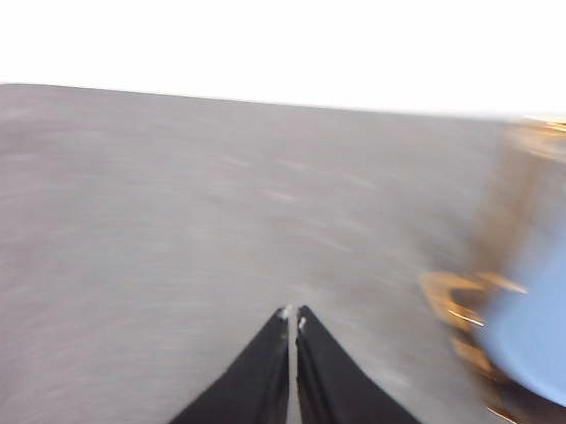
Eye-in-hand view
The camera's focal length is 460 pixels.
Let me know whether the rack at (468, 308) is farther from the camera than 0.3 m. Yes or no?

yes

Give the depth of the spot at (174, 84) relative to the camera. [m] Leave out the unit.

0.727

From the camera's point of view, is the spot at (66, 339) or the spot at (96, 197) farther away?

spot at (96, 197)

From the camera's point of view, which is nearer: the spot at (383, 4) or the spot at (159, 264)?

spot at (159, 264)

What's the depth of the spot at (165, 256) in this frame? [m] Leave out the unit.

0.409

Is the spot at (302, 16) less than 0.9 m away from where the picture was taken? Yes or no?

yes

